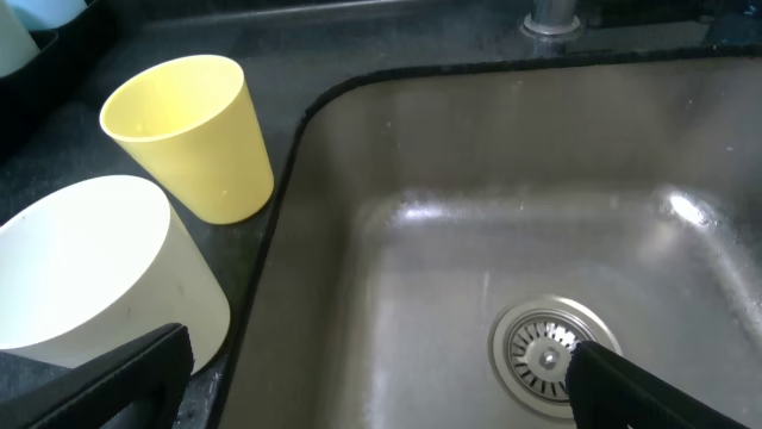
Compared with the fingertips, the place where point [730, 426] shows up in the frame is lower.
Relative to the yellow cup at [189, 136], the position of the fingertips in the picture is lower.
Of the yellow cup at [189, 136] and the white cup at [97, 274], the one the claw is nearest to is the white cup.
